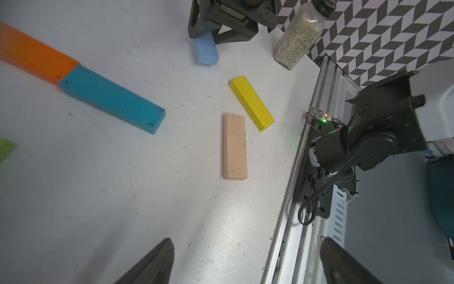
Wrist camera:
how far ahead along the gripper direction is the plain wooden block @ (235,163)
4.7 inches.
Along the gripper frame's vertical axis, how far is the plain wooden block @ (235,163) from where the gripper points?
Down: 0.8 inches.
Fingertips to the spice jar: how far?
12.7 inches.
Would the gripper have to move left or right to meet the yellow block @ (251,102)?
Right.
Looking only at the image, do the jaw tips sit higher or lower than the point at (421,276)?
Higher.
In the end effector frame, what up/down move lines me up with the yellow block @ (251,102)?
Up: 1.5 inches.
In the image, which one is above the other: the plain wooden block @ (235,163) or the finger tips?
The plain wooden block @ (235,163).
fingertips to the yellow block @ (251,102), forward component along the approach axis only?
7.9 inches.
